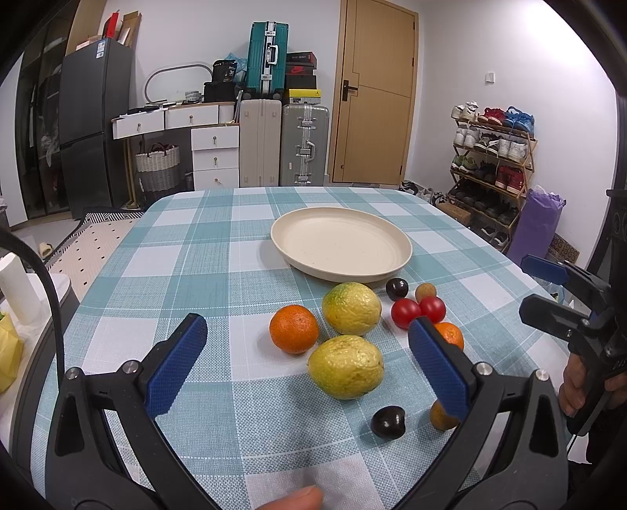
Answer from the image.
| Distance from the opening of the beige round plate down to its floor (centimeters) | 2.4 |
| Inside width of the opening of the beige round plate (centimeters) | 19.0 |
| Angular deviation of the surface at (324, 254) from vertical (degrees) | 89 |
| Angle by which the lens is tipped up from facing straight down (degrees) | 58 |
